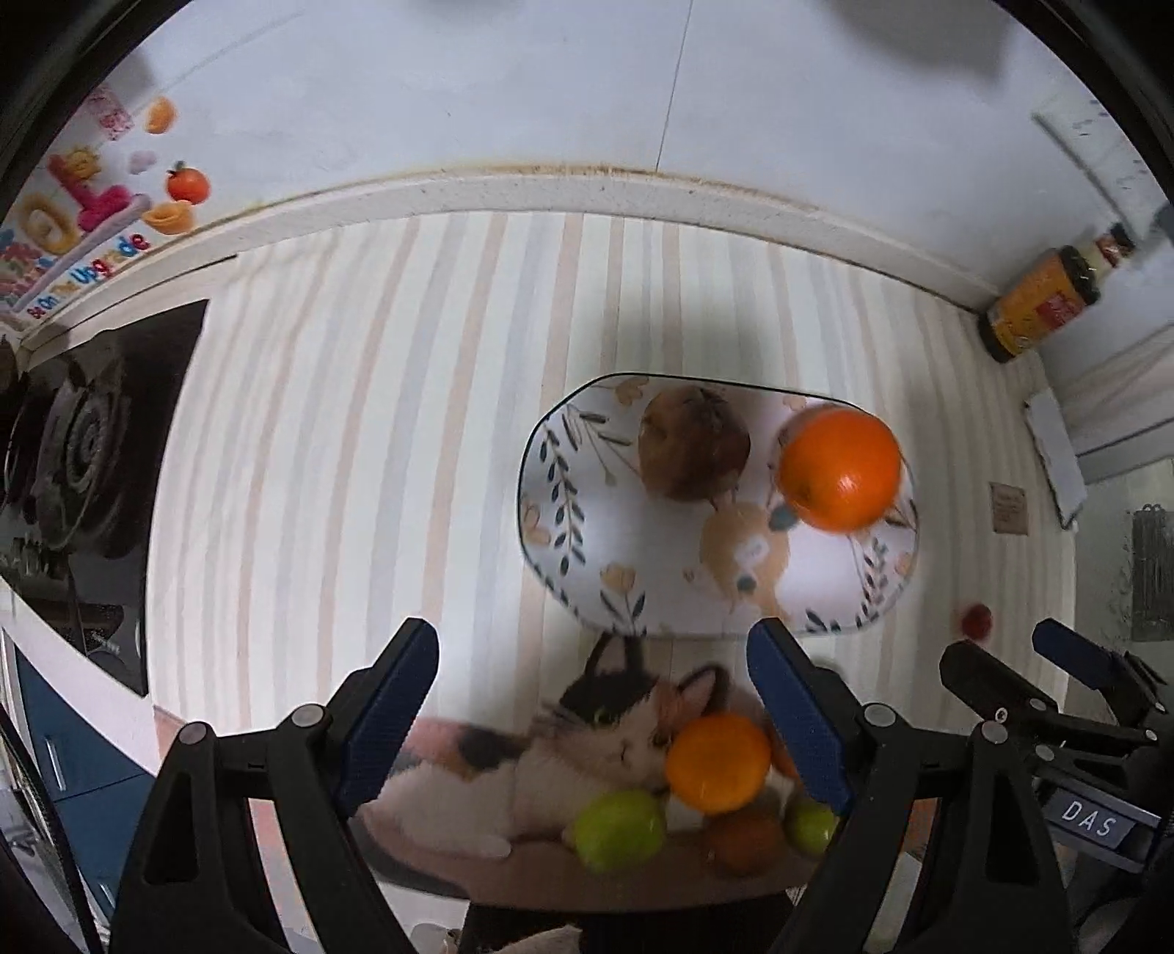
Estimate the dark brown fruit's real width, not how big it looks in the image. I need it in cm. The dark brown fruit: about 6.2 cm.
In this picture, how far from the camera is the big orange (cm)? Depth: 21.9 cm.
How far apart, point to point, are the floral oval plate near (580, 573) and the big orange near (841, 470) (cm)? My estimate is 16.1 cm.
